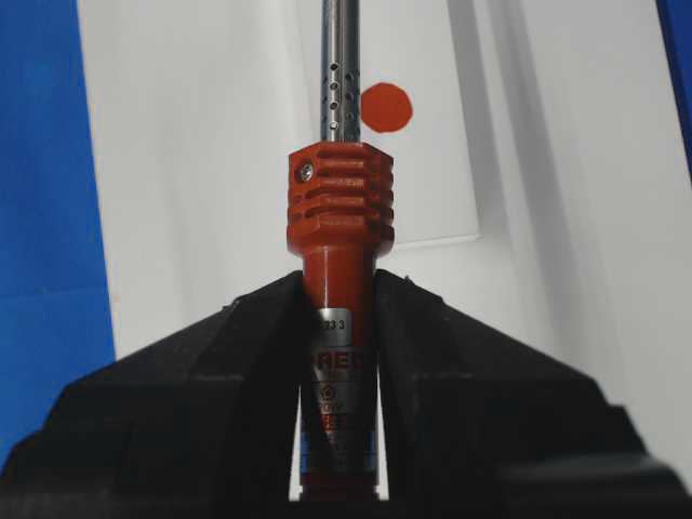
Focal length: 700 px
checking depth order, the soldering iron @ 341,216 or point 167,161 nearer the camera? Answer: The soldering iron @ 341,216.
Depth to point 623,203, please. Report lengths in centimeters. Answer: Approx. 26.9cm.
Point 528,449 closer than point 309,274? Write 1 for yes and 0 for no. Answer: 1
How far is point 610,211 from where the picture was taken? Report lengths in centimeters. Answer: Approx. 26.8cm.
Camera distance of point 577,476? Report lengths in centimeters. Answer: Approx. 6.6cm.
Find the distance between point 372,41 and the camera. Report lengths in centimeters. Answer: Approx. 25.2cm.
